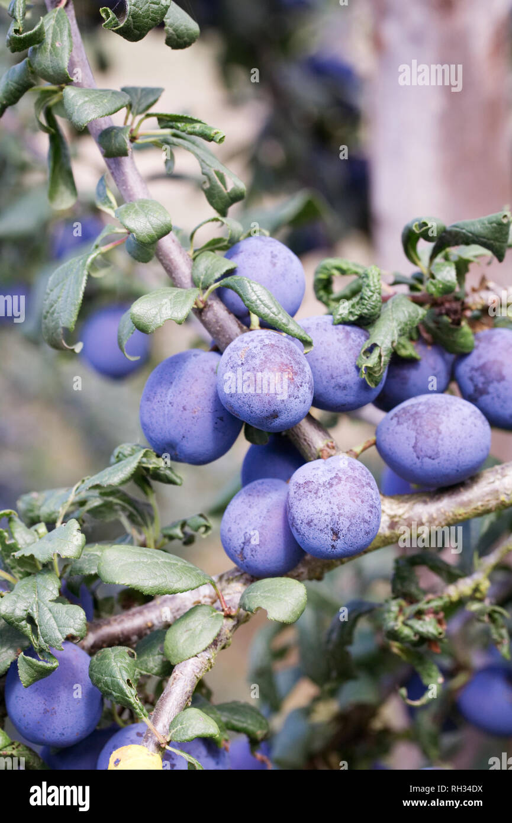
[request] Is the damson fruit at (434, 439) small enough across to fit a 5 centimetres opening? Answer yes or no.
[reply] Yes
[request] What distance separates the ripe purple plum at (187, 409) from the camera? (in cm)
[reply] Maybe 32.1 centimetres.
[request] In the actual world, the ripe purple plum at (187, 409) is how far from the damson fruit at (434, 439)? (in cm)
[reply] Somewhere around 7.1 centimetres.
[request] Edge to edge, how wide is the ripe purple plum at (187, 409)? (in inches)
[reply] roughly 1.3 inches
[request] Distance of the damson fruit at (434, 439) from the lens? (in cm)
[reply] 32.0 centimetres from the camera.
